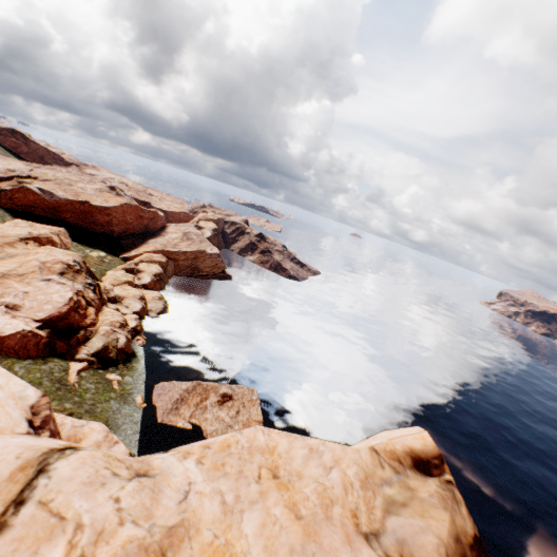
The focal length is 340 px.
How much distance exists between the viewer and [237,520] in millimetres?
8784

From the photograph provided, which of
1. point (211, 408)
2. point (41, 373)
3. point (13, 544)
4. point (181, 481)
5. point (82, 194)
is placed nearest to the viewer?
point (13, 544)

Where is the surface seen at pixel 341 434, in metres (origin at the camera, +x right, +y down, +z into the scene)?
(8.35, 20.99, 44.81)

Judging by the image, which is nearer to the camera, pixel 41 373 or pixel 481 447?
pixel 41 373

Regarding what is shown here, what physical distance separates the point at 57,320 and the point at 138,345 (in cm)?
1244

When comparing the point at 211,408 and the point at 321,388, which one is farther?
the point at 321,388

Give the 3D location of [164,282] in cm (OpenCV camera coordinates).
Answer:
(-2373, 102, 6908)

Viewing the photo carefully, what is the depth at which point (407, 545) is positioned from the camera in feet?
33.0

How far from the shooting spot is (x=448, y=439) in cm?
5243

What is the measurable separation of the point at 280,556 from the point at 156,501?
337cm

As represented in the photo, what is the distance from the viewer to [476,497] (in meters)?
42.1

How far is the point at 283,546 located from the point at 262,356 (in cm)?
4934

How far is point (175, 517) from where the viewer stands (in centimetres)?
787

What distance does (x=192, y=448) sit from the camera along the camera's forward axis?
36.9ft

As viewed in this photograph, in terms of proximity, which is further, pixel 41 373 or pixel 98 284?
pixel 98 284

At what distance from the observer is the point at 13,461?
7300mm

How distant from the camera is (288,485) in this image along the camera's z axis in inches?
412

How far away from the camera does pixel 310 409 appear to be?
47.6m

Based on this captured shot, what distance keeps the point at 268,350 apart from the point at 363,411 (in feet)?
60.8

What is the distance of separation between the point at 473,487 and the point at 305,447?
4486cm

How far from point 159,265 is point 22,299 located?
34.6 m

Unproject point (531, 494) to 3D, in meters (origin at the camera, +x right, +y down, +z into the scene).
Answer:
(34.57, 29.75, 46.39)

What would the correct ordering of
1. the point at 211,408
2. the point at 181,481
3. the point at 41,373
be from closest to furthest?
1. the point at 181,481
2. the point at 41,373
3. the point at 211,408
